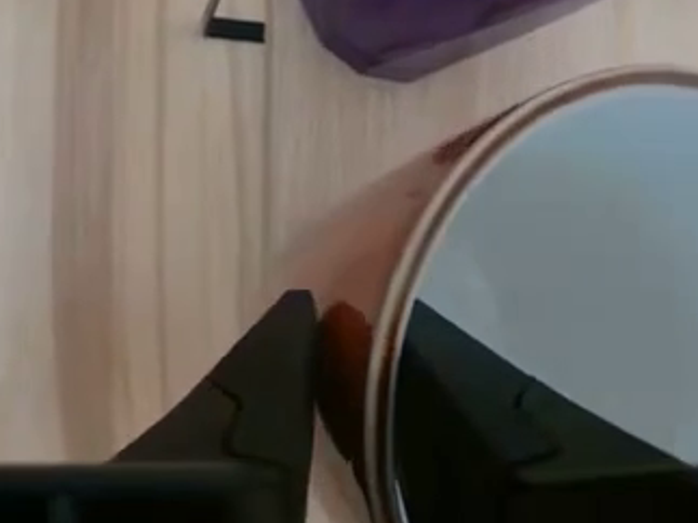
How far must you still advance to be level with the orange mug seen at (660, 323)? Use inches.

0.7 in from the fingertips.

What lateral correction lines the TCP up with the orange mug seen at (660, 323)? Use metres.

Roughly 0.057 m to the right.

